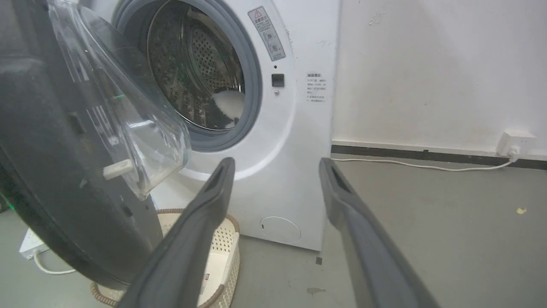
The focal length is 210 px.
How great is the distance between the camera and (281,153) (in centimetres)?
42.2

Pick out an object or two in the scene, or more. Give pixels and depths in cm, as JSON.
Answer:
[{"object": "pale laundry basket", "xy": [222, 243], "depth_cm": 58.8}]

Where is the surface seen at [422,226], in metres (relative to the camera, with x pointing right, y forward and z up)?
(0.462, 0.630, -0.227)

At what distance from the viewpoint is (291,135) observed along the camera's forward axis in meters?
0.392

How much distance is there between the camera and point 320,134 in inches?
14.76

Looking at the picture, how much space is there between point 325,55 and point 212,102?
431 millimetres

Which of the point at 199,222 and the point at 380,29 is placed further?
the point at 380,29

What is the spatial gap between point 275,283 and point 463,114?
0.885 meters

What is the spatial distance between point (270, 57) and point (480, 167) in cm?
99.4

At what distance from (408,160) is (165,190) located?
94.3 cm

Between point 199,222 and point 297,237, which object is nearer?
point 199,222

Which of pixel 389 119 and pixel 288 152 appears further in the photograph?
pixel 389 119

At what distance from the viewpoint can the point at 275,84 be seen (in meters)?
0.367

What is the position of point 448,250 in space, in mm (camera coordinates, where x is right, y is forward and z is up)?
(488, 559, -271)

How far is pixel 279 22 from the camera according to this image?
309 millimetres

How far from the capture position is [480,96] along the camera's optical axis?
71.2 cm

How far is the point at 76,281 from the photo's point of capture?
22.30 inches

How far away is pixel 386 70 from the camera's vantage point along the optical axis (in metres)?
0.751
